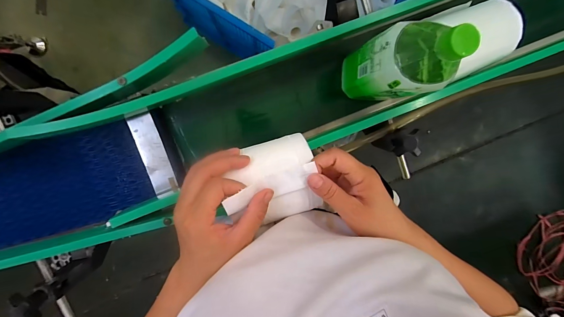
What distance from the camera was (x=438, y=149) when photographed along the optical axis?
1.383m

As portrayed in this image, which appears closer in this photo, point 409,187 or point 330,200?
point 330,200

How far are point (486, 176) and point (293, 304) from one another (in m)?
1.500

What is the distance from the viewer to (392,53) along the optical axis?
0.994 ft

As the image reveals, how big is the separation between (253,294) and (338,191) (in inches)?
4.86

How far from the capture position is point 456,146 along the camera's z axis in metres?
1.382

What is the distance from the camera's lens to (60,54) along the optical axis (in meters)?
1.238

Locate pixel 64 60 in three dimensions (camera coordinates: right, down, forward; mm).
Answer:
(-979, -442, 1244)

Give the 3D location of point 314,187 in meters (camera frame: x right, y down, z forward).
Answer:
(0.033, 0.030, 0.283)

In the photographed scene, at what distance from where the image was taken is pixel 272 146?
0.320 metres

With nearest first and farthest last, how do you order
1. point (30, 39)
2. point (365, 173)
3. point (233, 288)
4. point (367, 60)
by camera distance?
point (233, 288) → point (365, 173) → point (367, 60) → point (30, 39)

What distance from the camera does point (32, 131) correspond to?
0.373m

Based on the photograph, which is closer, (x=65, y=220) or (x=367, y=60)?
(x=367, y=60)

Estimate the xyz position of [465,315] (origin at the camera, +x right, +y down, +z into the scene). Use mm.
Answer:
(139, 119, 209)

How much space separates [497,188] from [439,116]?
473 mm

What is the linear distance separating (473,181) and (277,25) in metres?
1.195

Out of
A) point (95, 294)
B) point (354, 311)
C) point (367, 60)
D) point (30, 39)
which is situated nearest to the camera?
point (354, 311)

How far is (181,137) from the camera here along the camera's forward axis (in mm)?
459

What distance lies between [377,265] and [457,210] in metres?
1.484

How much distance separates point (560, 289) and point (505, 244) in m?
0.483

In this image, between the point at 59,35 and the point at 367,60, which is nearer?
the point at 367,60

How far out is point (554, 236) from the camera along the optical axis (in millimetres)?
1519

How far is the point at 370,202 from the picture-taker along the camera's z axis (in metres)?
0.280
